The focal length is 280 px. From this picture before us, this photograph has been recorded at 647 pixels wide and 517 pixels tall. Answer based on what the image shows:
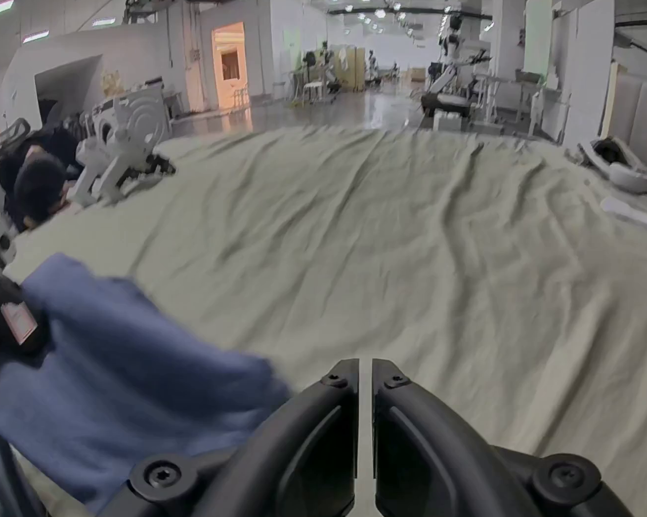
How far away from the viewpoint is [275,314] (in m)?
0.27

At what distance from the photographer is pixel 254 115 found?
4.77m

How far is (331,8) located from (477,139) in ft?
23.60

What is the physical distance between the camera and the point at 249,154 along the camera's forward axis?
2.379ft

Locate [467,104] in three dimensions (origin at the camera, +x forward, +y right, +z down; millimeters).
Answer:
(3067, 1888, -2095)

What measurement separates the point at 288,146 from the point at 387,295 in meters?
0.61

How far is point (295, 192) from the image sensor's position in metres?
0.49

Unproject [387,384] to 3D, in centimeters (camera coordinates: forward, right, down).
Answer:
(8.0, 1.9, 4.0)

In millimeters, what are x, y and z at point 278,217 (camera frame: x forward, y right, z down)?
(420, -69, -62)

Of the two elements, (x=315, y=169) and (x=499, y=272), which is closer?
(x=499, y=272)

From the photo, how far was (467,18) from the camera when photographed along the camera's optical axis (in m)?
4.13

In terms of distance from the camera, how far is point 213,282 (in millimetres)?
316

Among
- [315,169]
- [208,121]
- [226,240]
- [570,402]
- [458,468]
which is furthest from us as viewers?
[208,121]

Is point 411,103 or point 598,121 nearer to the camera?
point 598,121

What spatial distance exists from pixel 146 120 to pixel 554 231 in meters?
2.96

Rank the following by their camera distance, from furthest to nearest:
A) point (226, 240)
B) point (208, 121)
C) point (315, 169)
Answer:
point (208, 121) > point (315, 169) > point (226, 240)

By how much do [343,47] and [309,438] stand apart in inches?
285.28

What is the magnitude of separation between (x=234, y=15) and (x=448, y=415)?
803.5cm

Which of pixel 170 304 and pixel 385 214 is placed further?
pixel 385 214

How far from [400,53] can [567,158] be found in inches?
252.76

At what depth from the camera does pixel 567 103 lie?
201.3 centimetres

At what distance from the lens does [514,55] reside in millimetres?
3316

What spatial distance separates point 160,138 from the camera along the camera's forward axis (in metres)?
2.32
